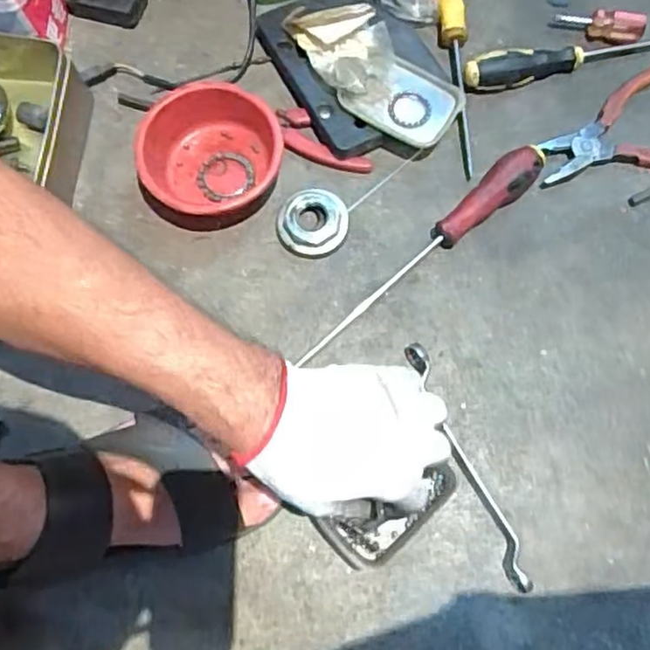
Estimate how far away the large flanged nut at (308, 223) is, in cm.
56.3
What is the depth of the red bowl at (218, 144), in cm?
56.4
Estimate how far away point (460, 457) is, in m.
0.499
